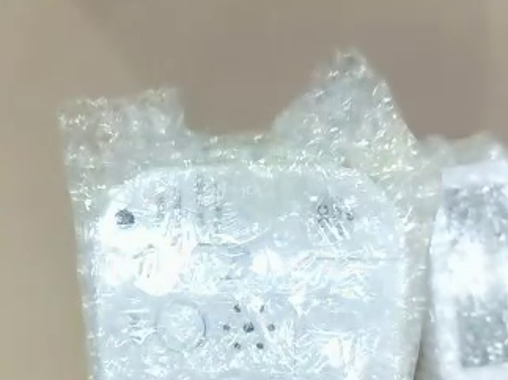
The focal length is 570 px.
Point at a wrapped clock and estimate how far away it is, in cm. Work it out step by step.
Pixel: (238, 354)
Edges: (92, 374), (419, 334)
Size in pixels = √((419 − 92)² + (374 − 334)²) = 329 px
Actual size ≈ 7.2 cm
Distance = focal length × actual size ÷ size in pixels = 570 × 7.2 ÷ 329 = 12.5 cm
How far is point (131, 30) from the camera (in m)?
0.403
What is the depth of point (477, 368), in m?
0.319
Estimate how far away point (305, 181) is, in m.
0.111
